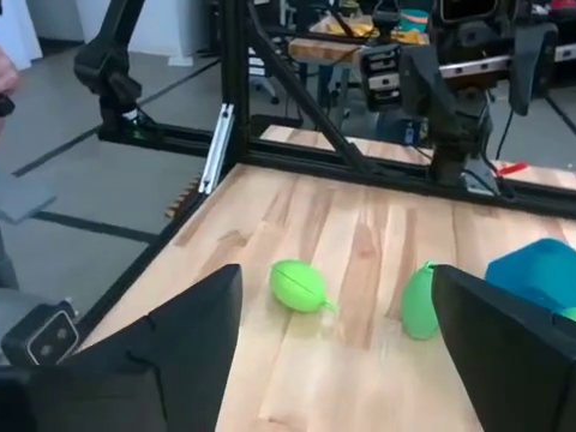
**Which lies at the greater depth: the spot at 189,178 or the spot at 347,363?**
spot at 189,178

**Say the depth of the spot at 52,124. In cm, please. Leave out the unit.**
290.4

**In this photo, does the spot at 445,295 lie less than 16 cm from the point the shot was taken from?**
Yes.

